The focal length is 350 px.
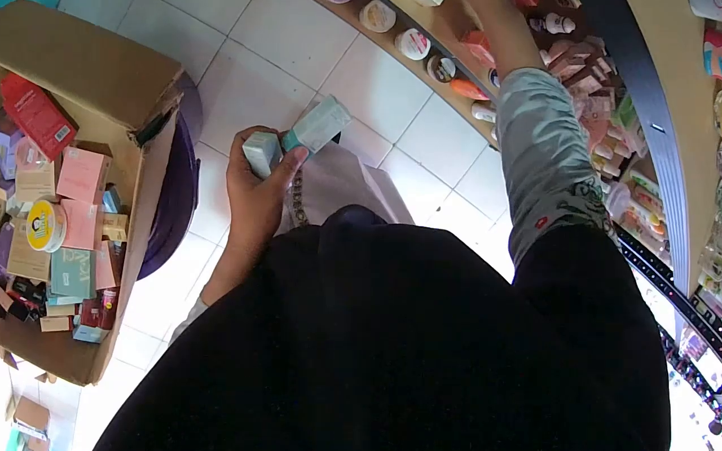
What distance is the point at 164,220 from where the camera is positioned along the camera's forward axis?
0.537 metres

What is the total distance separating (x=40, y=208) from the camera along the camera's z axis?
374 mm

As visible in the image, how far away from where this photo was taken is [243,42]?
0.796 meters

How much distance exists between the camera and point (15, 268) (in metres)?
0.362

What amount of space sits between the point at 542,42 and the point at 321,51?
60.6 centimetres

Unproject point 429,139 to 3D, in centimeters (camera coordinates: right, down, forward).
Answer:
(22.7, -27.8, 110.1)

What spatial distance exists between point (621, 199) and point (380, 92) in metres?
0.738

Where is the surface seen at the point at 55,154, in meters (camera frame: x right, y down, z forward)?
(-0.457, -0.098, 0.363)

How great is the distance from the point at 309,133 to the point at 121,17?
79.0 centimetres

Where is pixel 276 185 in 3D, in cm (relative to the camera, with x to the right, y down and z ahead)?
(-8.2, -3.9, 33.2)

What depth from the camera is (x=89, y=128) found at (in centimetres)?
40.8

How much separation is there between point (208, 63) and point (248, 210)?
27.49 inches

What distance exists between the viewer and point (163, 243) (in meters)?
0.561

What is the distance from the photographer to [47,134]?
341 millimetres

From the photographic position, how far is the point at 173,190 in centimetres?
51.7

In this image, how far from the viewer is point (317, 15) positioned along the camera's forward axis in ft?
2.630
